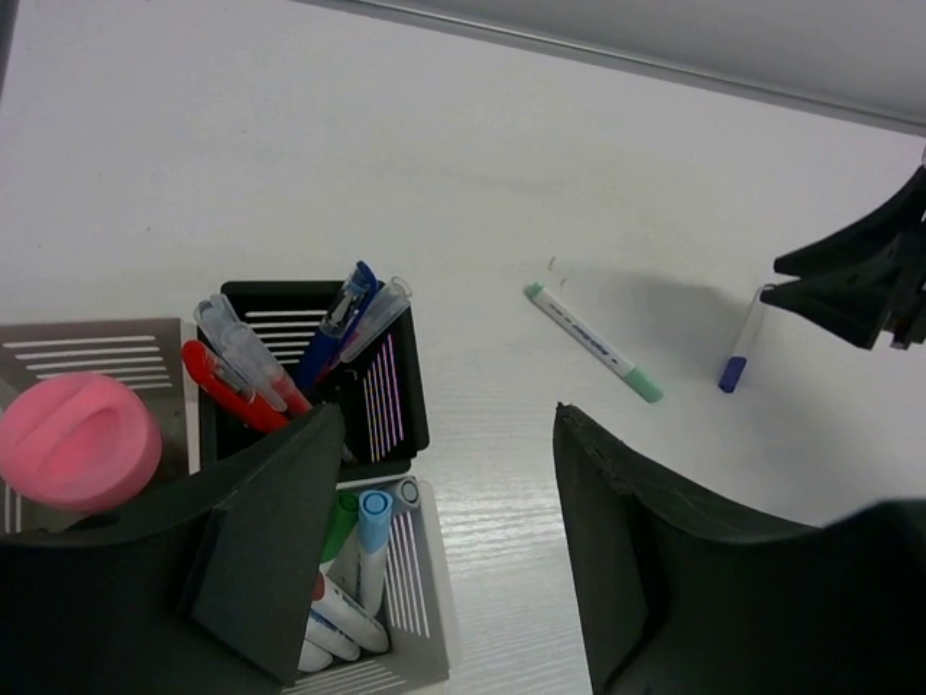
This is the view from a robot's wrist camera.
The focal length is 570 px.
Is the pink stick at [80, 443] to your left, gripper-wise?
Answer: Yep.
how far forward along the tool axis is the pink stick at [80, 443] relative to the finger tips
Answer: 6 mm.
